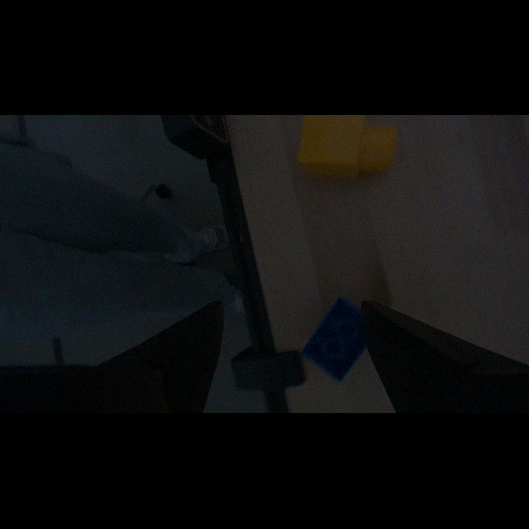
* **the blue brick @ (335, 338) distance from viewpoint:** 174 mm
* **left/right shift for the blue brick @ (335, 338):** 35 mm to the right
